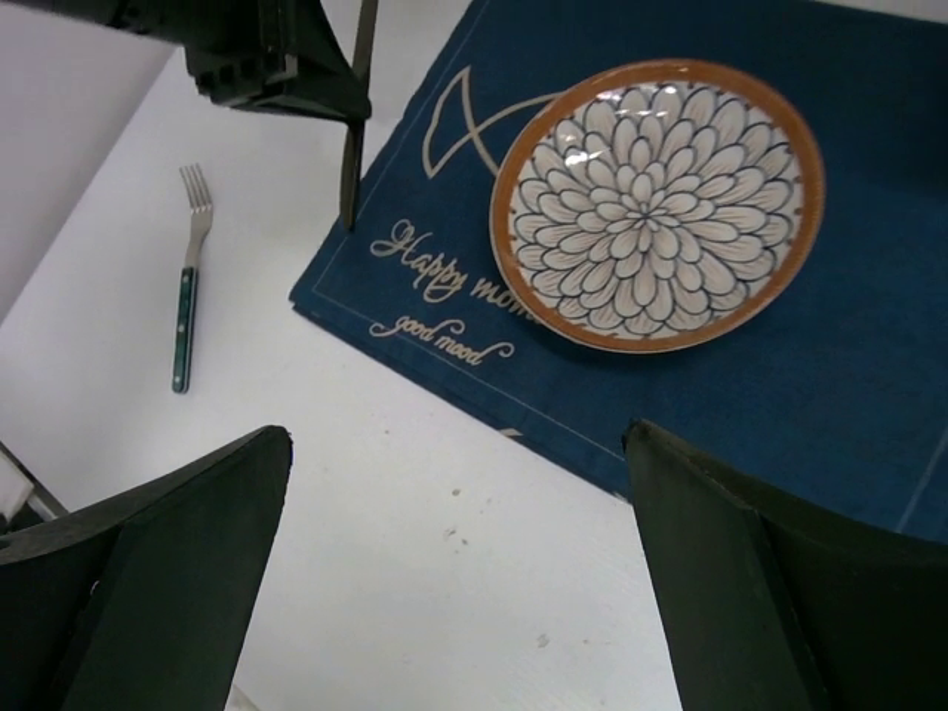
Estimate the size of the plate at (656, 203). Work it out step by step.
Real size ~ 20.5 cm
Opposite edges: (490, 223), (824, 189)
Apparent size = sqrt((824 - 490)**2 + (223 - 189)**2) = 336 px
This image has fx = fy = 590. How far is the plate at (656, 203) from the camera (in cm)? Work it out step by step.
Distance from the camera = focal length * real size / apparent size = 590 * 20.5 / 336 = 36.0 cm
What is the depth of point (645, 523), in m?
0.132
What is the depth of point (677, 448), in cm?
11.8
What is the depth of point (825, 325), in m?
0.351
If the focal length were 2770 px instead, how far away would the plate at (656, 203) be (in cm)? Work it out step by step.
Distance from the camera = focal length * real size / apparent size = 2770 * 20.5 / 336 = 169.0 cm
